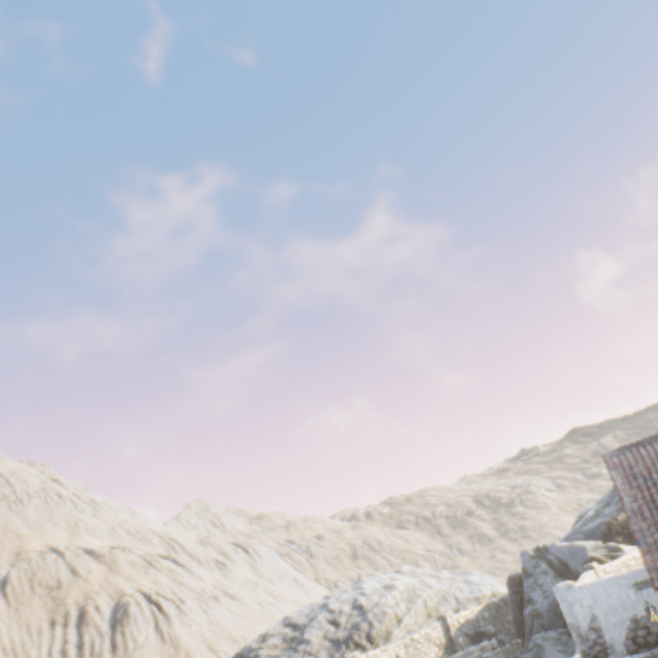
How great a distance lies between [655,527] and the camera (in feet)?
40.7

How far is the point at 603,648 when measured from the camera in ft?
56.9

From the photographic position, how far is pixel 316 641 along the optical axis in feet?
112

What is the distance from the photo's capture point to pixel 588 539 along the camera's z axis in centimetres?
3041

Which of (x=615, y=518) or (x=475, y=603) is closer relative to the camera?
(x=615, y=518)

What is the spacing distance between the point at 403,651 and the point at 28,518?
72.3m

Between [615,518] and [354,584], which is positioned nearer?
[615,518]

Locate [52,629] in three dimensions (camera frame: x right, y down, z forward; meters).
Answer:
(-25.67, 28.47, 59.28)

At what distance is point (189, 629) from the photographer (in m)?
60.1

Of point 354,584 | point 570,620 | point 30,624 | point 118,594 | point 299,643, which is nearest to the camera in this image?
point 570,620

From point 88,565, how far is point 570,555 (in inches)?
2384

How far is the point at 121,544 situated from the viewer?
83.8m

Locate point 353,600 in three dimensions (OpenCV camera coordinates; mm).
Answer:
(1996, 17335, 37225)

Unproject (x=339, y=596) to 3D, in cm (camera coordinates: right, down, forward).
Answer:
(118, 1823, 3977)

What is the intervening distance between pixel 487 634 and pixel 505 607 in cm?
250

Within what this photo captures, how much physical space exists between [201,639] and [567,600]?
4995 cm

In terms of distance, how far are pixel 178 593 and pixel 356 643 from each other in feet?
131

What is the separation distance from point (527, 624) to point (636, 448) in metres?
16.3

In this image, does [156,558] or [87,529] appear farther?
[87,529]

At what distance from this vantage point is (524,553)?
98.9 feet

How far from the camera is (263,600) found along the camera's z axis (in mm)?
77772

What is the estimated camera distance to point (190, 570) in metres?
76.8

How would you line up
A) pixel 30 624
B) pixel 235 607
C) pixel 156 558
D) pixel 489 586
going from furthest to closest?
pixel 156 558 > pixel 235 607 > pixel 30 624 > pixel 489 586
